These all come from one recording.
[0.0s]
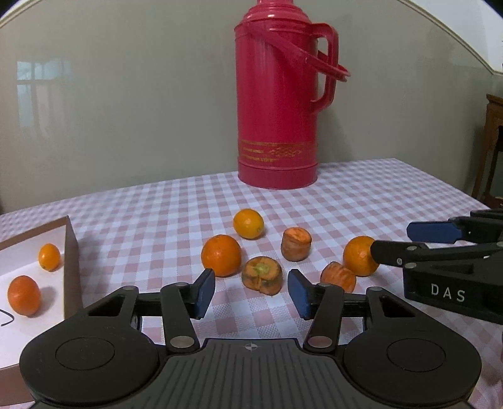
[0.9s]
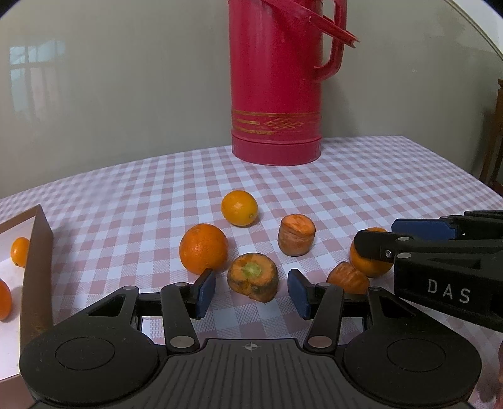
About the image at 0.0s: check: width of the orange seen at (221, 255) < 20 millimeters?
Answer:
no
